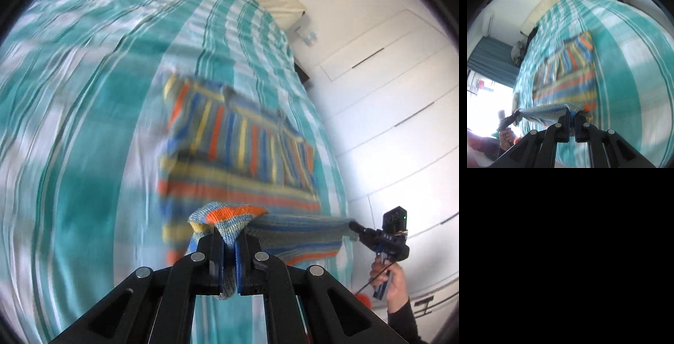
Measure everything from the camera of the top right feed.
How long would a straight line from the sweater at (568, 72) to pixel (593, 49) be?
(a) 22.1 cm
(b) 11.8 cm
(b)
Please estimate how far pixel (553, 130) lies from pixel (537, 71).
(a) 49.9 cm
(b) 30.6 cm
(a)
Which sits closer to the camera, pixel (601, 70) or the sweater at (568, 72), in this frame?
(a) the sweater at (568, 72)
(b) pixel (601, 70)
(b)
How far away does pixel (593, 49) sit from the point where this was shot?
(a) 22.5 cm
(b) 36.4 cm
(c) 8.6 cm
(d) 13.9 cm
(a)
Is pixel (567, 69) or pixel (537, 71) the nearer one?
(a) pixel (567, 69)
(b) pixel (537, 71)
(a)
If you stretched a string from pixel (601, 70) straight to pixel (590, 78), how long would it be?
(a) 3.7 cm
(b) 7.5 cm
(a)
